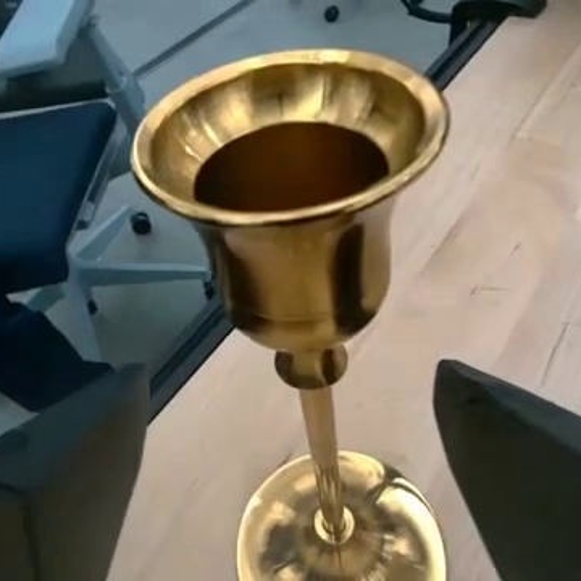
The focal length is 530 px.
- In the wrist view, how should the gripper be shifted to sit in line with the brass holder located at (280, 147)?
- Left: 0.6 centimetres, then up: 4.9 centimetres
